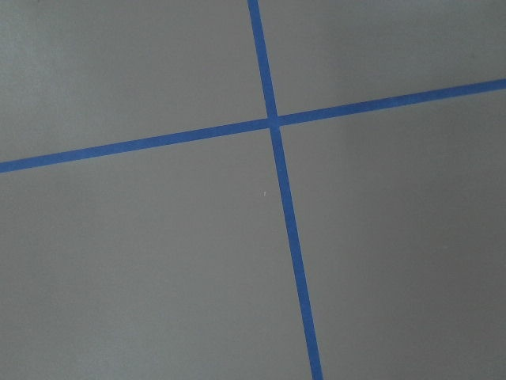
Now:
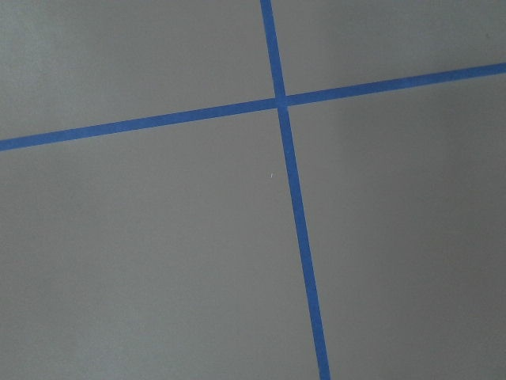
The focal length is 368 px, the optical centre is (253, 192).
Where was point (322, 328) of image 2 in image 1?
[316, 342]
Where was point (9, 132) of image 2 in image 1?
[10, 154]
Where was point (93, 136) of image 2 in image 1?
[92, 157]
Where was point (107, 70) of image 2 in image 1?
[104, 94]
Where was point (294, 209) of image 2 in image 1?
[287, 225]
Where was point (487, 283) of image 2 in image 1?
[476, 296]
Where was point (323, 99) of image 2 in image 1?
[314, 118]
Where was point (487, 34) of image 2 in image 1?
[472, 54]
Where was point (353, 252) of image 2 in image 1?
[346, 267]
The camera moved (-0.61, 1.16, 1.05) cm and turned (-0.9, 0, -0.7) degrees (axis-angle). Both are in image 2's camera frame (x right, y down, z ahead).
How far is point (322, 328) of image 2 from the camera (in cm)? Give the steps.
Match in image 1: (316, 342)
Lens distortion: small
Without the rotation = (316, 342) rotated by (0.9, 0, 0.7) degrees = (314, 336)
Parallax in x = 314 - 322 = -8 px, too small to triangulate
Depth by eye ~ 34.9 cm
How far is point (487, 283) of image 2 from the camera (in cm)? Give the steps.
Match in image 1: (476, 296)
Lens distortion: small
Without the rotation = (476, 296) rotated by (0.9, 0, 0.7) degrees = (474, 292)
Parallax in x = 474 - 487 = -13 px
Pixels from centre = 474 - 253 = 221 px
Depth = (focal length * move right - pixels from centre * move ahead) / parallax = (368 * (-0.61) - 221 * 1.05) / (-13) = (-224.48 - 232.05) / (-13) = -456.53 / (-13) = 35.1 cm
